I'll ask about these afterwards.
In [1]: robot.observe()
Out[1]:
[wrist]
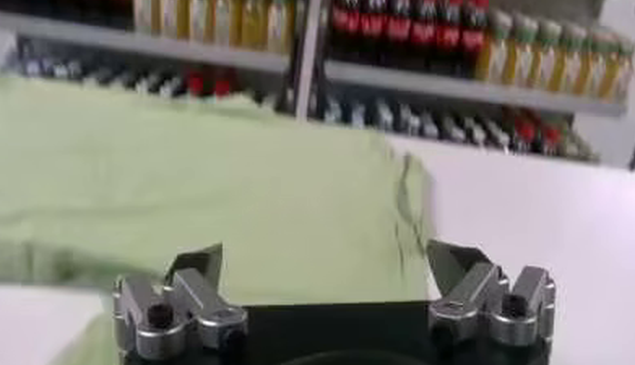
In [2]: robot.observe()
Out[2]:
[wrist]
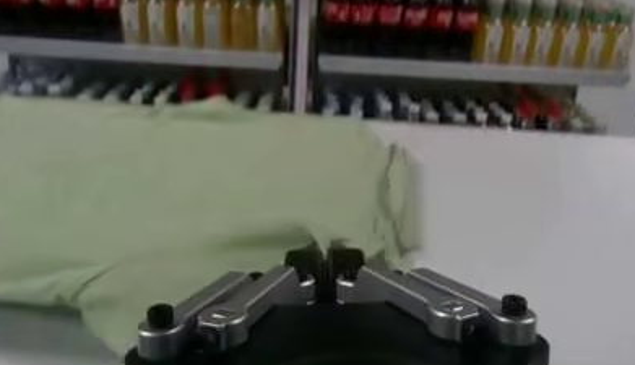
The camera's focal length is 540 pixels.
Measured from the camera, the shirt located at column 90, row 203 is 43.4 cm away.
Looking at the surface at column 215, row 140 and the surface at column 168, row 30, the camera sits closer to the surface at column 215, row 140.
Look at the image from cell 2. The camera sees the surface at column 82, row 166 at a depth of 50.2 cm.
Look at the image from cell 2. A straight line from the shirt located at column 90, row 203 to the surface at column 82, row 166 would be 8.3 cm long.
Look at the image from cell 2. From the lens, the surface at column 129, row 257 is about 35.9 cm away.
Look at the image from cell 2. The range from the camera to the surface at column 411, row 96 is 163.7 cm.
